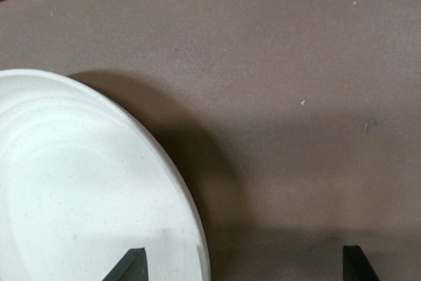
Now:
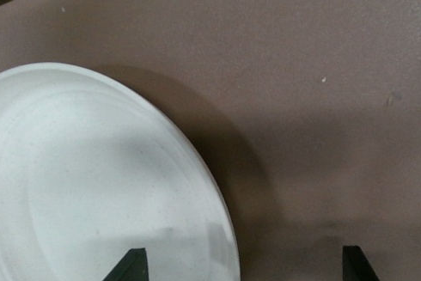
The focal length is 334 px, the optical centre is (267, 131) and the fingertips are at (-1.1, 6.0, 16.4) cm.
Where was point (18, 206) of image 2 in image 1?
out of view
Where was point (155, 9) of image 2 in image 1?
[142, 20]
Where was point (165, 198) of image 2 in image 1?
[143, 207]
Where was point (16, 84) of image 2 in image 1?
[0, 87]
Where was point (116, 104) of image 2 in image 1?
[98, 112]
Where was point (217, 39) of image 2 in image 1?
[201, 54]
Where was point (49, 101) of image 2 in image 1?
[33, 105]
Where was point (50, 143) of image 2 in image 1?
[32, 146]
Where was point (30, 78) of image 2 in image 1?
[13, 82]
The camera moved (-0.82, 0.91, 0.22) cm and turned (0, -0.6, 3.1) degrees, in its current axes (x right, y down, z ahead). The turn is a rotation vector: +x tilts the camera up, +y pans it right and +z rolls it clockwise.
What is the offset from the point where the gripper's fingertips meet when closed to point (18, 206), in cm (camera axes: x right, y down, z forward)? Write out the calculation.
Match in image 1: out of view, so can't triangulate
Estimated depth ≈ 20.6 cm
Right of the camera ≈ -15.6 cm
Down from the camera ≈ 4.7 cm
From the fingertips = (right, down, depth) - fingertips = (-15.6, 4.7, 20.6) - (-1.1, 6.0, 16.4) = (-14.5, -1.3, 4.2) cm
Would the fingertips close on that exact spot? no
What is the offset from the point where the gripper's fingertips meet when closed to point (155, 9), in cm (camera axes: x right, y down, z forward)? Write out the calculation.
Match in image 1: (142, 20)
Lens distortion: small, but the point shifts too little to triangulate reliably
Estimated depth ≈ 16.7 cm
Right of the camera = (x - centre x) · depth / focal length = (155 - 267) · 16.7 / 334 = -5.6 cm
Down from the camera = (y - centre y) · depth / focal length = (9 - 131) · 16.7 / 334 = -6.1 cm
From the fingertips = (right, down, depth) - fingertips = (-5.6, -6.1, 16.7) - (-1.1, 6.0, 16.4) = (-4.5, -12.1, 0.3) cm
Would the fingertips close on that exact spot? no
